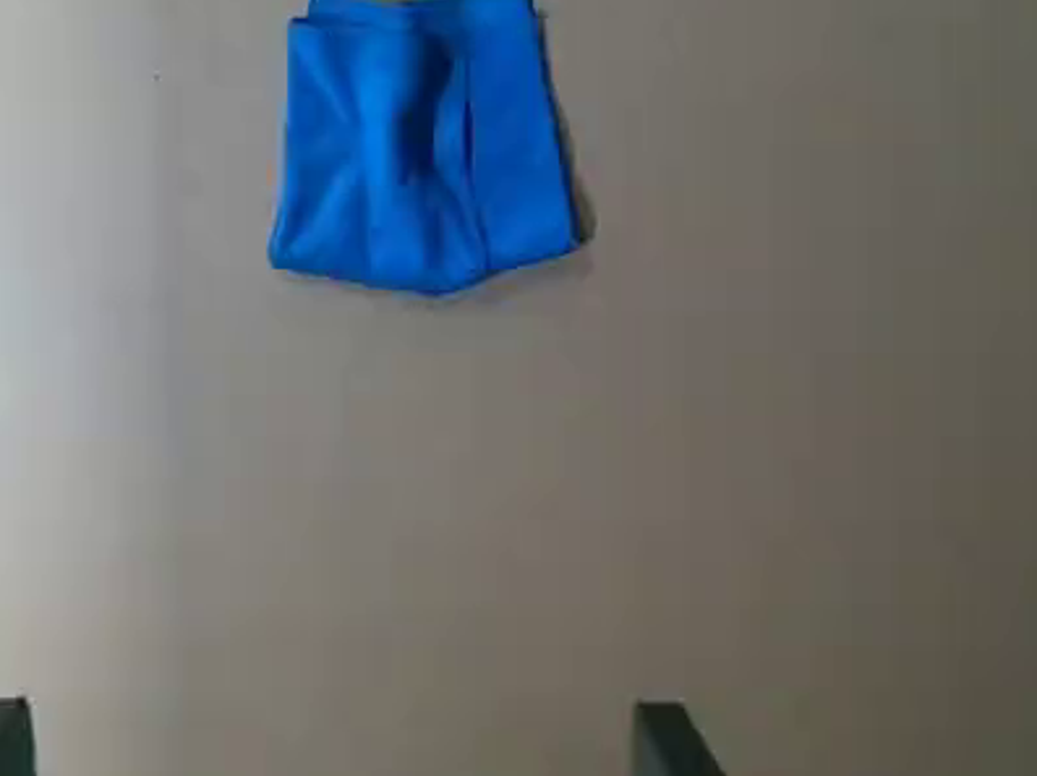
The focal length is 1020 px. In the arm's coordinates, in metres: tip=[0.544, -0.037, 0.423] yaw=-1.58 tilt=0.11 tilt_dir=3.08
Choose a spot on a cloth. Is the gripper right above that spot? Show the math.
Cloth: at (424, 171)
Spot straight below the gripper: (385, 288)
Error right in the picture ≈ 0.021 m
Error up in the picture ≈ 0.063 m
Picture right, in the arm's axes = (cos(yaw), sin(yaw)) = (cos(-1.58), sin(-1.58)) = (-0.009, -1.000)
Picture up, in the arm's axes = (-sin(yaw), cos(yaw)) = (1.000, -0.009)
Move = error right · picture right + error up · picture up = 0.021 · (-0.009, -1.000) + 0.063 · (1.000, -0.009) = (0.063, -0.022) m
New position = tip + move = (0.544, -0.037) + (0.063, -0.022) = (0.607, -0.059) m
Length of the move = √(0.063² + (-0.022)²) = 0.067 m
Lined up (within 0.02 m)? 0.067 ≥ 0.02, so no
